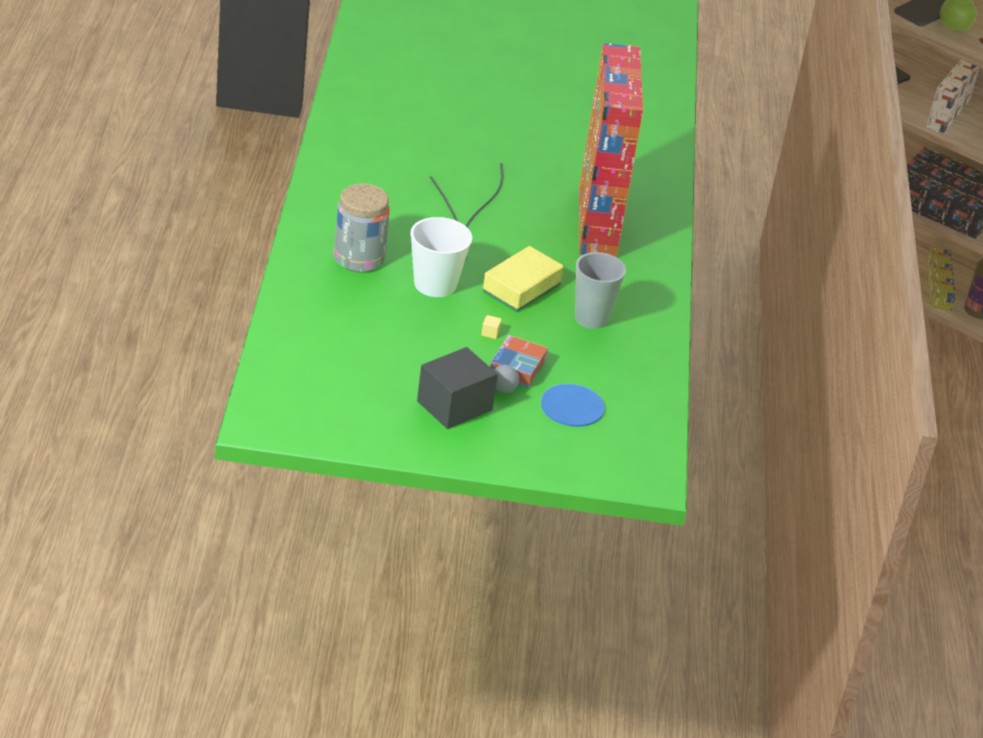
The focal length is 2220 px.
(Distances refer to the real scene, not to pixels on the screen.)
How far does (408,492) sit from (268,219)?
911 millimetres

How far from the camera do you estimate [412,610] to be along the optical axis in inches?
155.39

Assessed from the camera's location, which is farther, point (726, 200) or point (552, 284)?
point (726, 200)

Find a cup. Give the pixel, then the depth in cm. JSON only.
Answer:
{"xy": [439, 255], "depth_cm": 323.7}

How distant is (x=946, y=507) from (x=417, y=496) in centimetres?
103.9

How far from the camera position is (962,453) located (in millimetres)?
4471

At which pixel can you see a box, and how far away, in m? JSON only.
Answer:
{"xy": [457, 387], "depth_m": 3.032}

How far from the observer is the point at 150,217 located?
4786mm

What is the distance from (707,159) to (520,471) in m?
2.343

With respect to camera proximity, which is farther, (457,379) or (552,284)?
(552,284)

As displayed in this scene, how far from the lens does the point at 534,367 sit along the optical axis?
315.6cm

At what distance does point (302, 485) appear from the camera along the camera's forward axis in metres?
4.172

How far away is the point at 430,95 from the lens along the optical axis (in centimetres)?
374.0

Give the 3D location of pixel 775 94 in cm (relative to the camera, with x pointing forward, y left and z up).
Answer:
(548.8, -70.2, 67.8)

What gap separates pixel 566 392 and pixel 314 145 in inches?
27.66

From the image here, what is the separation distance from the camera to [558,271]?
3.331 m

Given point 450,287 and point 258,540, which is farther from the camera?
point 258,540

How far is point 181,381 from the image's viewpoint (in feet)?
14.340

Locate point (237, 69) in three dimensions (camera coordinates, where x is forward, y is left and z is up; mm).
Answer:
(5089, 583, 686)
